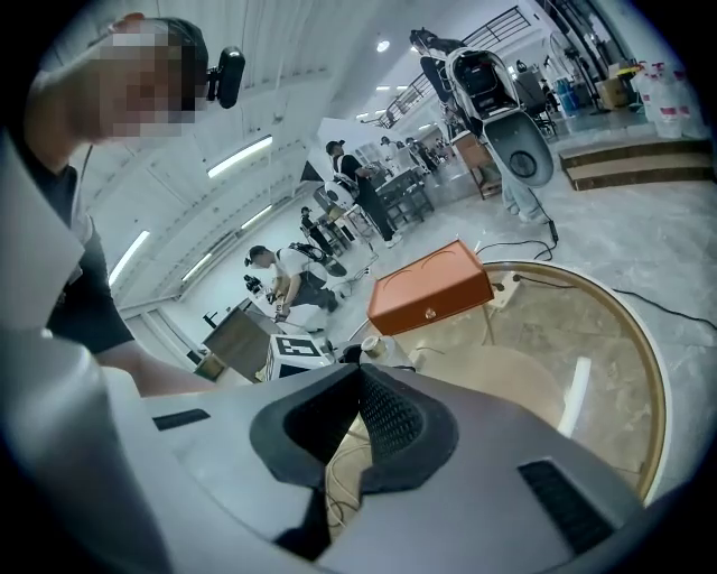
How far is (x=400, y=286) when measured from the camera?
371mm

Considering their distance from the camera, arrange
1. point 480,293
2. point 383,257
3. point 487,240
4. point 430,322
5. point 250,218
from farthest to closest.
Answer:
point 250,218, point 383,257, point 487,240, point 430,322, point 480,293

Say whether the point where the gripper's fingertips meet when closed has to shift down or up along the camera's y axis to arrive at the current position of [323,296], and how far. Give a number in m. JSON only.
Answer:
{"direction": "down", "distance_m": 0.115}

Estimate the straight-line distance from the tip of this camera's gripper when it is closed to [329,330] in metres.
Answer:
1.594

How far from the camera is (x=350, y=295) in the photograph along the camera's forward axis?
1977mm

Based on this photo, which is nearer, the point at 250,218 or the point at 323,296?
the point at 323,296

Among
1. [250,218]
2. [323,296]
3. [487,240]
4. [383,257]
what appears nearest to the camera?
[487,240]

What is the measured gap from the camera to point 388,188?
2442mm

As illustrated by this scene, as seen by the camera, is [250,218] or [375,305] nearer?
[375,305]

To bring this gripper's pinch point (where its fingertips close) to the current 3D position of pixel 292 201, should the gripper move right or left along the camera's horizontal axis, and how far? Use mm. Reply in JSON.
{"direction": "left", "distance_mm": 1876}

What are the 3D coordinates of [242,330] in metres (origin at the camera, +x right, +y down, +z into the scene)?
(-1.073, 0.448, 1.362)

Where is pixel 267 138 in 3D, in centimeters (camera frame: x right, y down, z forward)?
(-145.3, -228.2, 202.5)

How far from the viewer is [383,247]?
8.491ft

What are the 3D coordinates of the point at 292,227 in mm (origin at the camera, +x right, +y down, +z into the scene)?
(-1839, -1537, 4465)

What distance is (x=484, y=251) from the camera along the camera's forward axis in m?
1.043

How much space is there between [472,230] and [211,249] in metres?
5.844

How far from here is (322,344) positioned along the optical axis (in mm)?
230

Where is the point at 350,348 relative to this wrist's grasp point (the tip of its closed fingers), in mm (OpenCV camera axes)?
(-7, 58, 167)

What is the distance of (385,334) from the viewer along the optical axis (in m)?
0.360

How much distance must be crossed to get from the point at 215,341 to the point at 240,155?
2.616m

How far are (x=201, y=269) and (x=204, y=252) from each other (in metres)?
0.492

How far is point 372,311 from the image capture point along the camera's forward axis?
36.5 centimetres

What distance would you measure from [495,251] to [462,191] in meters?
1.606

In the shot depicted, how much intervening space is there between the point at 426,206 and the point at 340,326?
234.4 centimetres

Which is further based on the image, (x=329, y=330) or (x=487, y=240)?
(x=329, y=330)

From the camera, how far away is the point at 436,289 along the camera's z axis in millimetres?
289

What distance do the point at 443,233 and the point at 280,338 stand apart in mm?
1872
